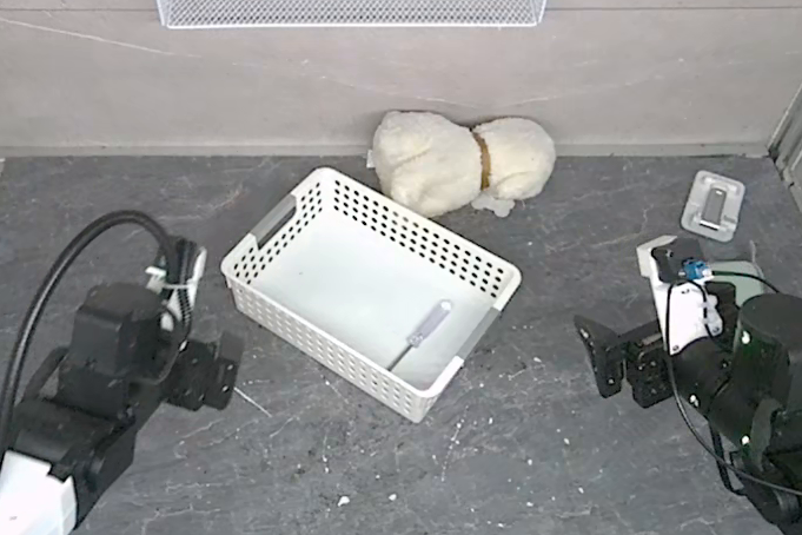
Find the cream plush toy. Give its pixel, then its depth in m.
(433, 164), 1.088 m
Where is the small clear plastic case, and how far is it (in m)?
(715, 198), 1.162 m
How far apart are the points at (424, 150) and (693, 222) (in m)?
0.37
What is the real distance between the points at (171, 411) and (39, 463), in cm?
42.3
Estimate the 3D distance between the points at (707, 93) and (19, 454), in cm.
102.4
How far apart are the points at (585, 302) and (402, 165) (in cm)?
28.7
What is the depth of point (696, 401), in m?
0.69
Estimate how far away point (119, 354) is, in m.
0.62
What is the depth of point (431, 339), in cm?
103.6
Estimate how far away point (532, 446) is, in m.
0.95
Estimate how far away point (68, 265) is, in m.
0.58
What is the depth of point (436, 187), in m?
1.10
